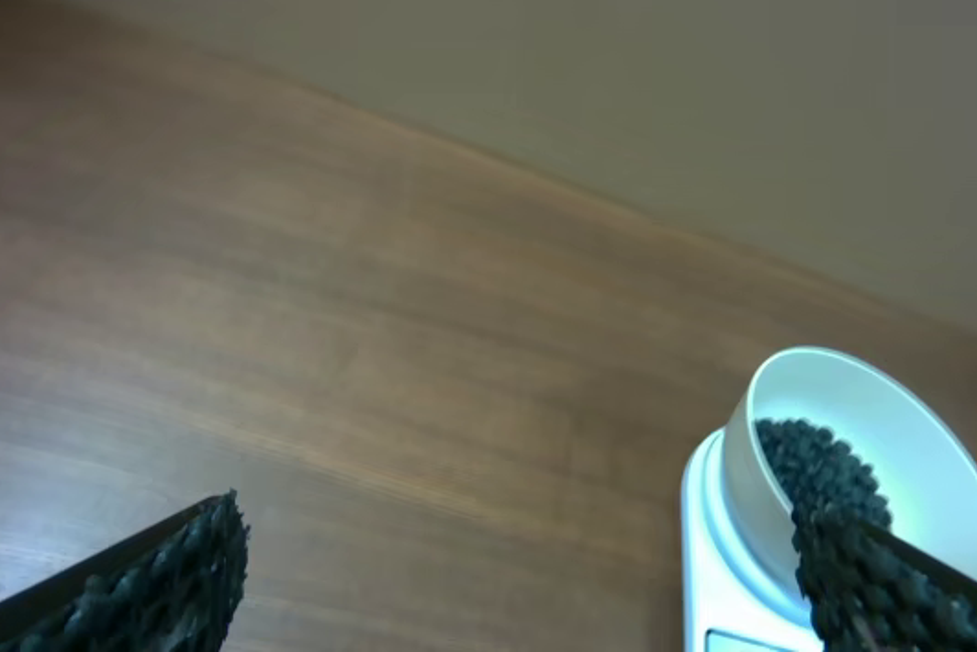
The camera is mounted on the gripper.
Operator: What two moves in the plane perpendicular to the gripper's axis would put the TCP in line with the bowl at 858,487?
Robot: Right 21.3 centimeters; down 19.8 centimeters.
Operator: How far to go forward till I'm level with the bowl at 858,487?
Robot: Around 23.3 centimeters.
